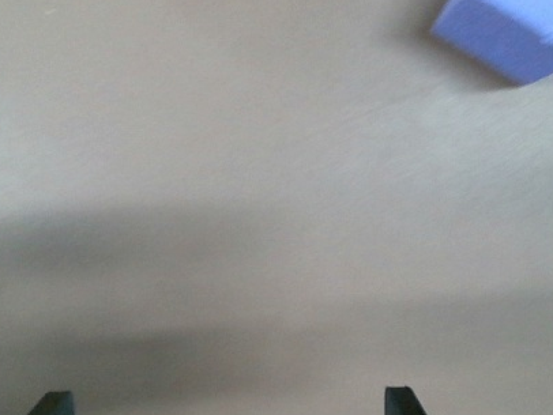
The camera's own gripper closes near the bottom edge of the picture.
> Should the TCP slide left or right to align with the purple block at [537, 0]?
Right.
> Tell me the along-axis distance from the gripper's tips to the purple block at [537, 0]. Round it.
~8cm.
